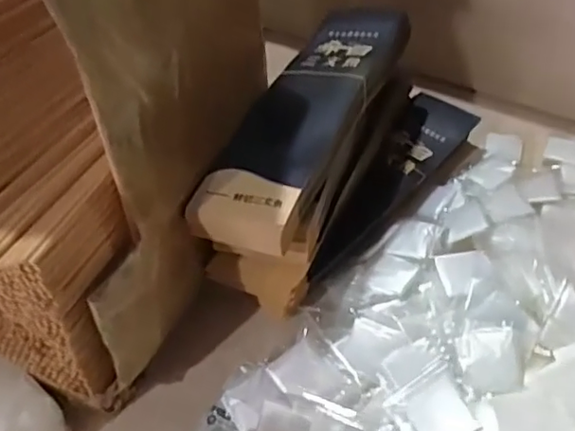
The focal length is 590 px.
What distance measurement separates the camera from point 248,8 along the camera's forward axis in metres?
0.42

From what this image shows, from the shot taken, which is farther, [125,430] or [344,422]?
[125,430]

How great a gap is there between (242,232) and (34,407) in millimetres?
180

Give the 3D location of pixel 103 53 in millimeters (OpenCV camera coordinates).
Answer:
(-93, -82, 298)

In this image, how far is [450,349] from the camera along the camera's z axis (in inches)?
15.99

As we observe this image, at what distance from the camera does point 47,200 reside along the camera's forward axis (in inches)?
14.52

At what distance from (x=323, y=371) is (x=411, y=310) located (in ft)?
0.26

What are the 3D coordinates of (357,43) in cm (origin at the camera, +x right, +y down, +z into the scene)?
(6.2, -15.2, 50.9)

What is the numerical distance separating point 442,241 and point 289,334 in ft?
0.51

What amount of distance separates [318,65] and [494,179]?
197 millimetres

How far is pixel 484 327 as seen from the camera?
409 millimetres

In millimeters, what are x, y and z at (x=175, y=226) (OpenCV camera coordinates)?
(-76, 8, 404)

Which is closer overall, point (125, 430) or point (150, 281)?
point (150, 281)

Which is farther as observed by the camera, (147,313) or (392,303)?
(392,303)

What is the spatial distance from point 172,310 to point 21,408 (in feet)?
0.37

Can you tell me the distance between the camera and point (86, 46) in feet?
0.94

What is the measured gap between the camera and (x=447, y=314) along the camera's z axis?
1.392ft

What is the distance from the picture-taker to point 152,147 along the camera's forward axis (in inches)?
13.88

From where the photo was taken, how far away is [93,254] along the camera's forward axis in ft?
1.17

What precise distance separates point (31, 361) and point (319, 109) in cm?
26.7

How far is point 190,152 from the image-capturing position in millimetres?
399

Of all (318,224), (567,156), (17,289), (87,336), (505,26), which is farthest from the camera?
(505,26)

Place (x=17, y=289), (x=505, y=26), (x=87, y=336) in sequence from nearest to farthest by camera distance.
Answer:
(x=17, y=289) < (x=87, y=336) < (x=505, y=26)
